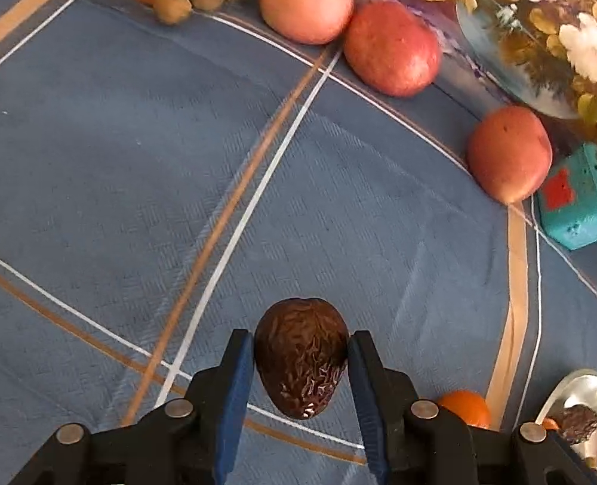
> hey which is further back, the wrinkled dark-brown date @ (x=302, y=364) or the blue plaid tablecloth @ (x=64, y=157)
the blue plaid tablecloth
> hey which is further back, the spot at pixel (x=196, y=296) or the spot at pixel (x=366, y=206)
the spot at pixel (x=366, y=206)
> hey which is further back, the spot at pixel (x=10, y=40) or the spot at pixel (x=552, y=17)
the spot at pixel (x=552, y=17)
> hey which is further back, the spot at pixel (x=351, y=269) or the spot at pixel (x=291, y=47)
the spot at pixel (x=291, y=47)
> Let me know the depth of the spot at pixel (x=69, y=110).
approximately 0.17 metres
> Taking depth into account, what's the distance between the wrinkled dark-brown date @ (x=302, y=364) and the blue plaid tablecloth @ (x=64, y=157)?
approximately 0.15 metres
